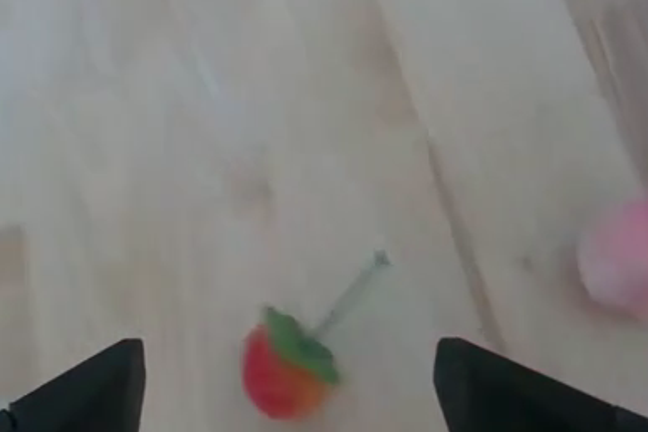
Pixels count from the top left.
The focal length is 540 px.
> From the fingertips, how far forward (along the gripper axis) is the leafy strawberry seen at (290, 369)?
27 millimeters from the fingertips.
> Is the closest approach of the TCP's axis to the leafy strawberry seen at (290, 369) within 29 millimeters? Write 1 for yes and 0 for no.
1
